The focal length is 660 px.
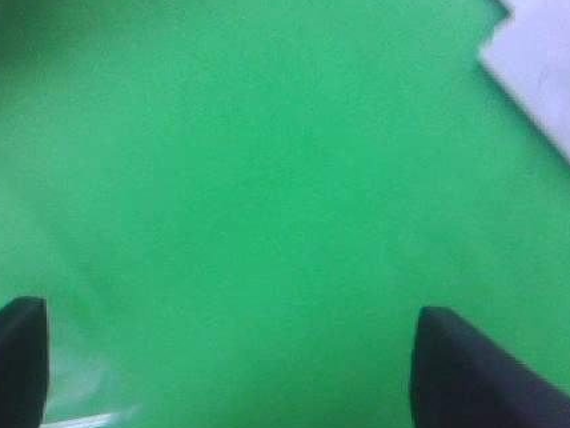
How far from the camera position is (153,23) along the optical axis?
0.32 metres

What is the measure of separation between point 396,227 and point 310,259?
4.5 cm

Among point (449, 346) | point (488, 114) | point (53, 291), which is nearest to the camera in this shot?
point (449, 346)

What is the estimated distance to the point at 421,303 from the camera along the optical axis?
317mm

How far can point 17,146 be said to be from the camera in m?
0.29

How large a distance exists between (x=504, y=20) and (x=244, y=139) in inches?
6.13

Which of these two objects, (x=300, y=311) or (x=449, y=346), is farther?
(x=300, y=311)

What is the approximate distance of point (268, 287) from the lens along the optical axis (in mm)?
303

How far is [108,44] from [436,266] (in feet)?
0.61

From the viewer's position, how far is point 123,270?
0.956ft

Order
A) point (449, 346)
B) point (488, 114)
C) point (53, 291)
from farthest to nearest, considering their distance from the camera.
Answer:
point (488, 114), point (53, 291), point (449, 346)

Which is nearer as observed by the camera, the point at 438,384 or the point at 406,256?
the point at 438,384

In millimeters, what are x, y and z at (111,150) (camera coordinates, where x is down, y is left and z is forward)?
(-29, 80, 299)

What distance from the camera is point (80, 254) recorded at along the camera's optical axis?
0.948 ft

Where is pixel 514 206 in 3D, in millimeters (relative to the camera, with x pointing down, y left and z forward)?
(-4, -112, 336)

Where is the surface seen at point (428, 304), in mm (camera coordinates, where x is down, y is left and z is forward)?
(41, -66, 316)

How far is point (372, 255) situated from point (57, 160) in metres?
0.15

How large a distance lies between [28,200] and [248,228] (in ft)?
0.32

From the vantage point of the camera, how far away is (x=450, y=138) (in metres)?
0.34

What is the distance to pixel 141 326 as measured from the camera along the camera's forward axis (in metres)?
0.29

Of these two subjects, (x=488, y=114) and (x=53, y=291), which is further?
(x=488, y=114)

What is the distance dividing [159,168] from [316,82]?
0.292ft

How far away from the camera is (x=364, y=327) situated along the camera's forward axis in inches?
12.17
